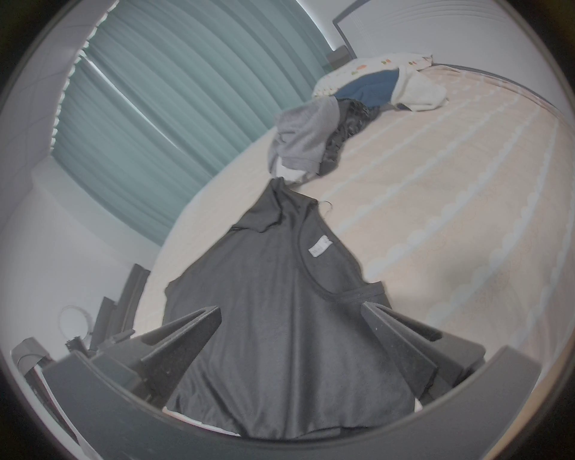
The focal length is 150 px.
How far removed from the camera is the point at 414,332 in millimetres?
48

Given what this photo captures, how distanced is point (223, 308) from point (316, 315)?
7.14 inches

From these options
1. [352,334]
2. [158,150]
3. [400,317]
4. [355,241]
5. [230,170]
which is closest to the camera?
[400,317]

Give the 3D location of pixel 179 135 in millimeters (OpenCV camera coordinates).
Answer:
(-1059, -920, 1192)

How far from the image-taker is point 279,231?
27.6 centimetres

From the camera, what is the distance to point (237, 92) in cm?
104.8

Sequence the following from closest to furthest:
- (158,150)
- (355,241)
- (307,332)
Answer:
(307,332) < (355,241) < (158,150)

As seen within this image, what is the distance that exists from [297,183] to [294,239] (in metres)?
0.156

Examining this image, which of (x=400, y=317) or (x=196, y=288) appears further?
(x=196, y=288)

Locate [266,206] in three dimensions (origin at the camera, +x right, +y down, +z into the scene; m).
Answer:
(-0.046, -0.050, 0.337)

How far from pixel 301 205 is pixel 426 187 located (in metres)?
0.198

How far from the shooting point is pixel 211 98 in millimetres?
1031

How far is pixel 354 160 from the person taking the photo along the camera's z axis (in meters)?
0.278

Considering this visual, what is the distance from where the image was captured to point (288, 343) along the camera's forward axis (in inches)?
6.28

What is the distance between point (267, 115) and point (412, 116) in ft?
4.470

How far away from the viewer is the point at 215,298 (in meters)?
0.285

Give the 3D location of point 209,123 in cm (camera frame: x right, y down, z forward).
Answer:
(-72.7, -99.0, 118.5)

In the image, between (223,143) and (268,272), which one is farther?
(223,143)

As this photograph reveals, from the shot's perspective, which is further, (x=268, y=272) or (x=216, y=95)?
(x=216, y=95)

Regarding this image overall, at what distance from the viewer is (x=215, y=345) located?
21.6 cm

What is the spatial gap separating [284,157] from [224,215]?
0.326m

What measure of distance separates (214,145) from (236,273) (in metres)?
1.529

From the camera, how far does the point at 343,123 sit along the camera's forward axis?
317 millimetres
